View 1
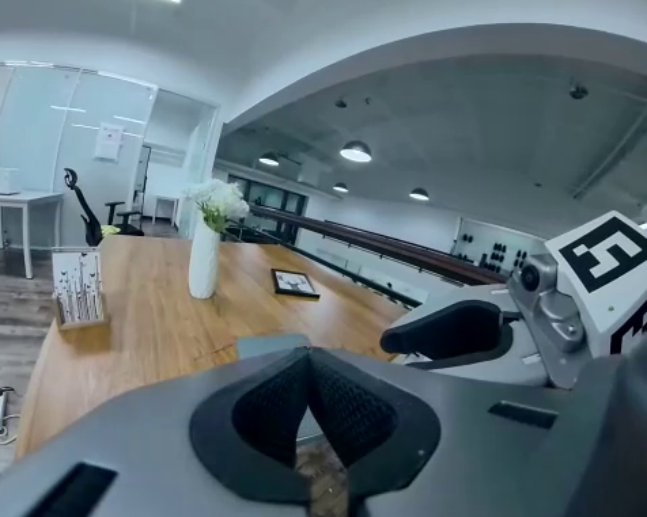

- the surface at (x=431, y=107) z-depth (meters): 2.69
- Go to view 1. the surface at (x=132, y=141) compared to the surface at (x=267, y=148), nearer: surface at (x=132, y=141)
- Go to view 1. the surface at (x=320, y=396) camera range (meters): 0.09
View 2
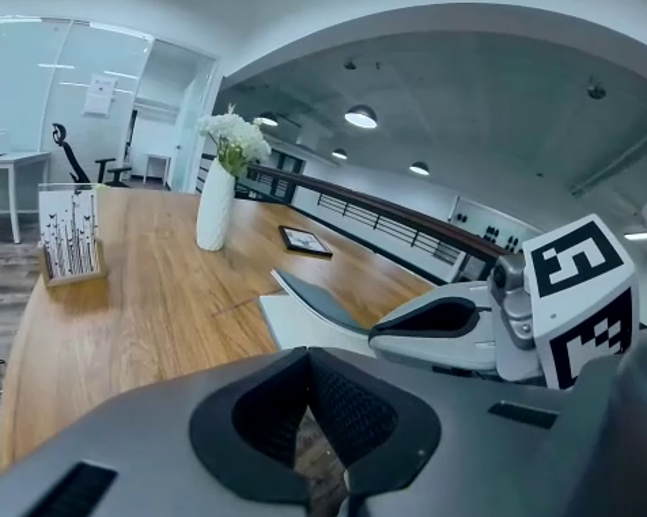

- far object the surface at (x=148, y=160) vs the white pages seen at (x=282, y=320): surface at (x=148, y=160)
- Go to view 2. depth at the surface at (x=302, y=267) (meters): 0.52
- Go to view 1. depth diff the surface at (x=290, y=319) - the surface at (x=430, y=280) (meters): -4.64
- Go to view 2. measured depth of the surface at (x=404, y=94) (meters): 3.06
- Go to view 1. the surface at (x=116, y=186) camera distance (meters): 1.86
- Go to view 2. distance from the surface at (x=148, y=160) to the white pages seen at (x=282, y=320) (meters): 5.28
